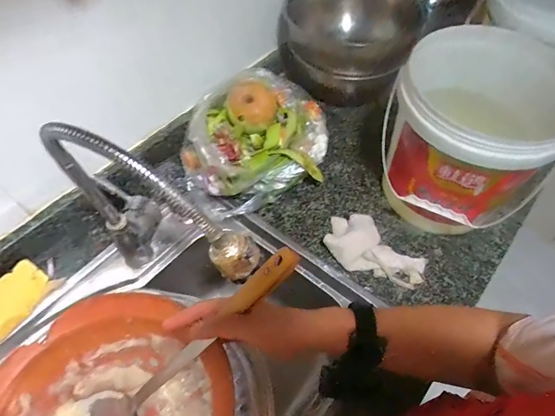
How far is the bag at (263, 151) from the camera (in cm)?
61.2
